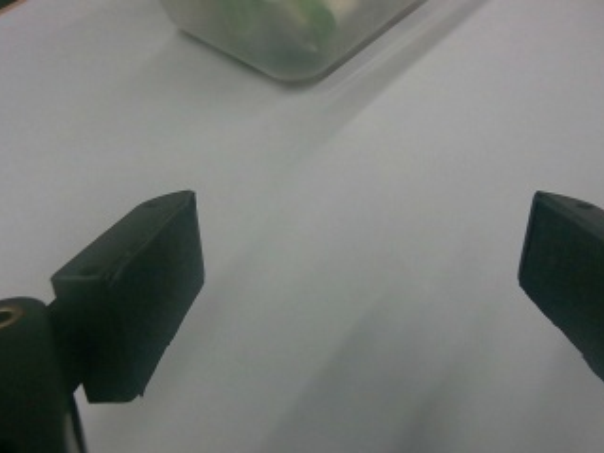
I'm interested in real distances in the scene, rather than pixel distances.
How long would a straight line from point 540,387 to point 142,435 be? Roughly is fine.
12 centimeters

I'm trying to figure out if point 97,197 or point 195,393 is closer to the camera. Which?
point 195,393

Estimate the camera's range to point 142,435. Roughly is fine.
13 centimeters

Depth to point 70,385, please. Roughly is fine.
6 centimeters

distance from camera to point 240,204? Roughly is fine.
18 centimeters

